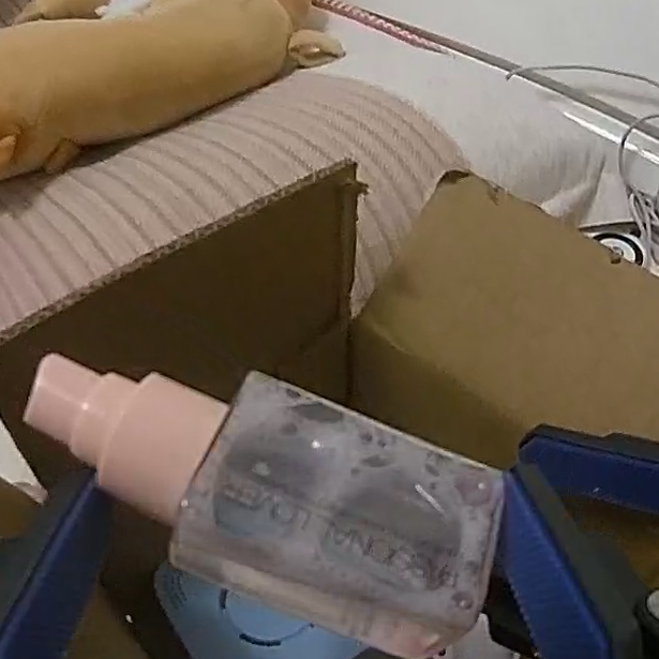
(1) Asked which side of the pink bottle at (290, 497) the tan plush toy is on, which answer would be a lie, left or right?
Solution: right
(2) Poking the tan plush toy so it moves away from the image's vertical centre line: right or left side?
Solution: right
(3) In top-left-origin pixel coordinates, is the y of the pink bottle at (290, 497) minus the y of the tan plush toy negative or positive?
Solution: positive
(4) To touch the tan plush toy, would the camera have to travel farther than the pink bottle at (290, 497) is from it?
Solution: yes
